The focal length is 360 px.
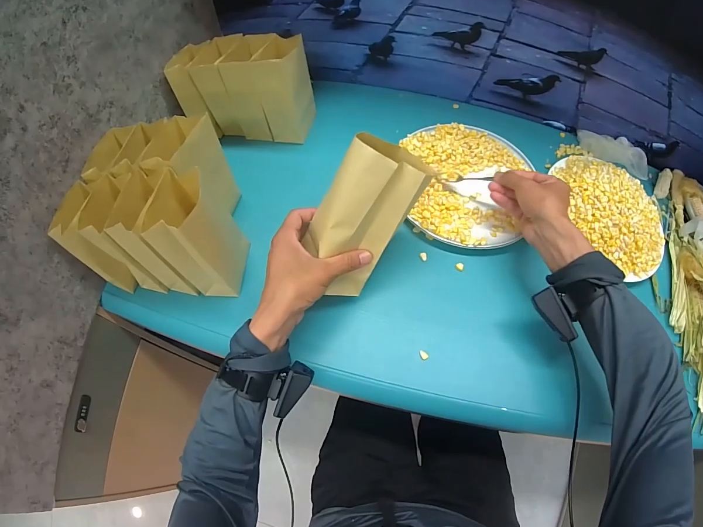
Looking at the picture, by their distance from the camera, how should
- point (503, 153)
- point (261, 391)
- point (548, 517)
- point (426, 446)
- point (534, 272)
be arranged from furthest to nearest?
1. point (548, 517)
2. point (426, 446)
3. point (503, 153)
4. point (534, 272)
5. point (261, 391)

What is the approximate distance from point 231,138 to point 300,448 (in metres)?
0.912

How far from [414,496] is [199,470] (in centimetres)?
32.6

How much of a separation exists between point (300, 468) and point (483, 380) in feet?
2.847

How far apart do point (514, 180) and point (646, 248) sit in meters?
0.266

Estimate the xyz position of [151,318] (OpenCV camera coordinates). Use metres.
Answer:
(-0.330, 0.082, 0.518)

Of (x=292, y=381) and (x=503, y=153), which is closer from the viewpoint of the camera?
(x=292, y=381)

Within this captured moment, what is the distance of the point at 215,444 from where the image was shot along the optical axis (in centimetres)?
34.5

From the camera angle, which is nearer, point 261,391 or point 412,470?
point 261,391

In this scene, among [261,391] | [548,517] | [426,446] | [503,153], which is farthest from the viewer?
[548,517]

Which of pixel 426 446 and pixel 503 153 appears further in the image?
pixel 426 446

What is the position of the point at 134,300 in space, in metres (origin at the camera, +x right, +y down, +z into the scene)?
(-0.364, 0.054, 0.519)

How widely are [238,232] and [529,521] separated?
1.248 m

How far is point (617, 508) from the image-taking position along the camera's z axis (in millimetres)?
207

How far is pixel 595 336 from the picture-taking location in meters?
0.330

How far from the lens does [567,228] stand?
35.6cm

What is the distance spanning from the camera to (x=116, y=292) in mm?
517

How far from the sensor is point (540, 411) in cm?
39.0

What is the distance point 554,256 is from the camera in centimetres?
37.3

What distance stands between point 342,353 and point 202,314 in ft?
0.726

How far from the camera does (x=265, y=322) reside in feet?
1.212

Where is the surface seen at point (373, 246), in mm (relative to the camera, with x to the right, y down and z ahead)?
(26, -20, 427)

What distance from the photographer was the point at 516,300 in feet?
1.510
